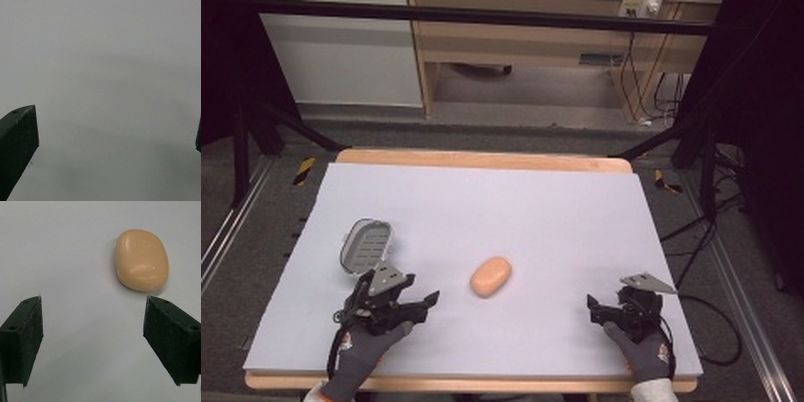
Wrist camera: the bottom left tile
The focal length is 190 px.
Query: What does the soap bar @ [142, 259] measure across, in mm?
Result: Edge to edge, the soap bar @ [142, 259] spans 56 millimetres.
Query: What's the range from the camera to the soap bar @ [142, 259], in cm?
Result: Relative to the camera, the soap bar @ [142, 259] sits at a depth of 19.5 centimetres.
